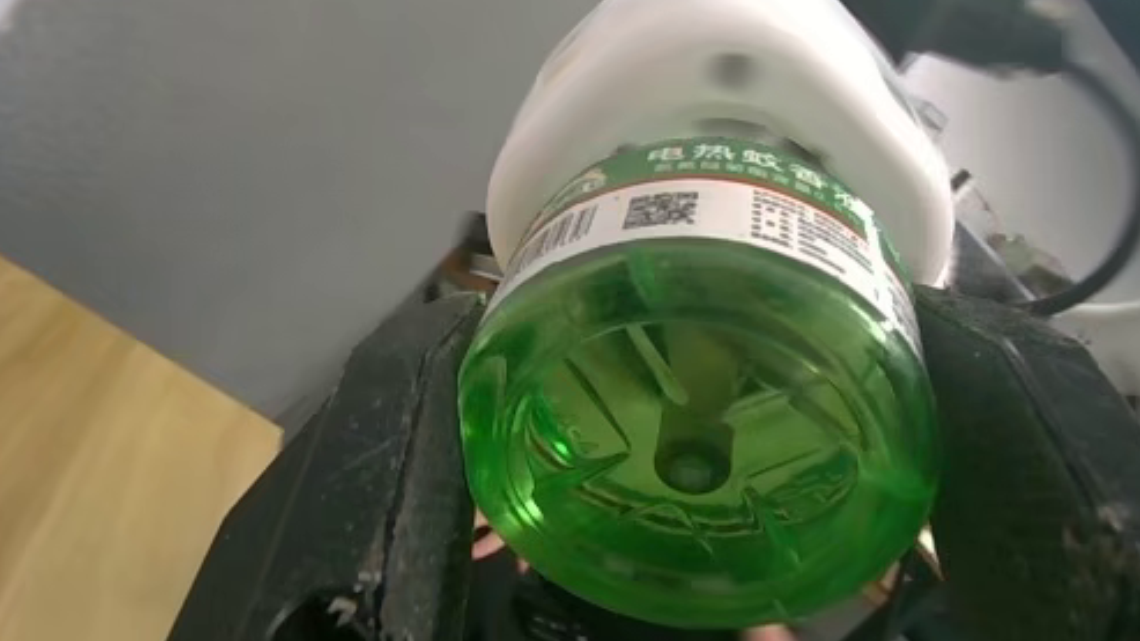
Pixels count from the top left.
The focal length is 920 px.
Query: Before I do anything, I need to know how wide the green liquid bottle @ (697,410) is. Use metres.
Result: approx. 0.040 m
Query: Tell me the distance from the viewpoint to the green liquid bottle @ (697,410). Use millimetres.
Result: approx. 82 mm
